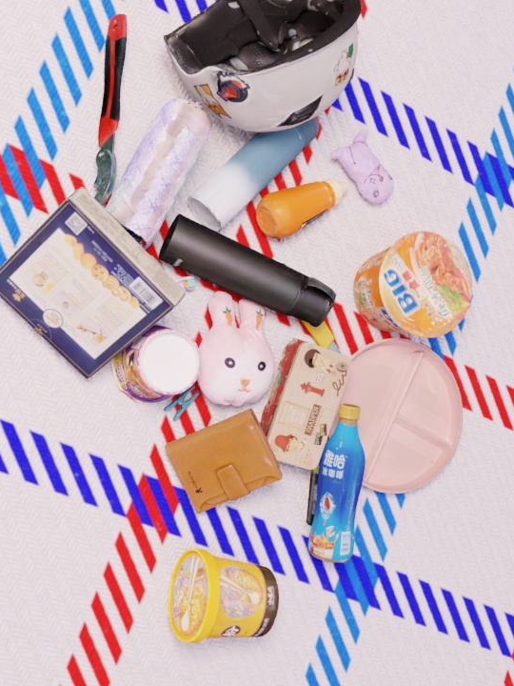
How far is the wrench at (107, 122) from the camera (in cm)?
116.3
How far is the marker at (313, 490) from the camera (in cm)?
126.1
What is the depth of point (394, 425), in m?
1.288
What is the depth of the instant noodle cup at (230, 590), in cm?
115.8
